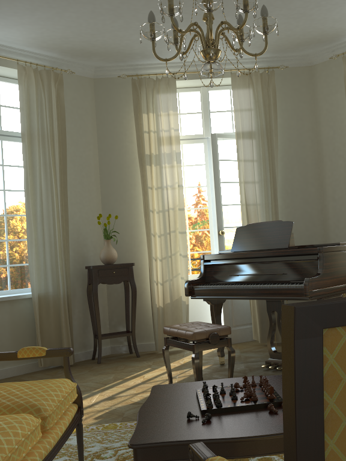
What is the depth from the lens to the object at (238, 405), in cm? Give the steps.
Edge pixels: (197, 402), (278, 394)
Physical span parallel to the image plane ≈ 37.6 cm
Apparent span = √((278 − 197)² + (402 − 394)²) = 81 px
Focal length ≈ 530 px
Distance = focal length × physical span / apparent span = 530 × 37.6 / 81 = 246.0 cm
